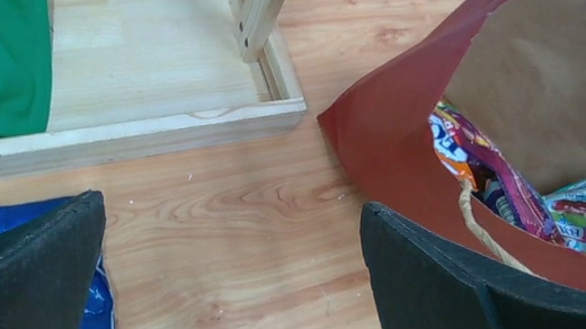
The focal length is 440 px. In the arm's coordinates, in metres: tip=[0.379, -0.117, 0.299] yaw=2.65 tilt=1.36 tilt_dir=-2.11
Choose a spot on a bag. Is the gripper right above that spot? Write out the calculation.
Bag: at (504, 59)
Where the gripper would land: (172, 312)
Offset right in the picture ≈ 0.279 m
Offset up in the picture ≈ 0.216 m
Picture right, in the arm's axes = (cos(yaw), sin(yaw)) = (cos(2.65), sin(2.65)) = (-0.882, 0.472)
Picture up, in the arm's axes = (-sin(yaw), cos(yaw)) = (-0.472, -0.882)
Move = offset right × picture right + offset up × picture up = 0.279 × (-0.882, 0.472) + 0.216 × (-0.472, -0.882) = (-0.348, -0.059) m
Target = tip + move = (0.379, -0.117) + (-0.348, -0.059) = (0.031, -0.176) m
Distance to move = √((-0.348)² + (-0.059)²) = 0.353 m
Lined up (within 0.02 m)? 0.353 ≥ 0.02, so no
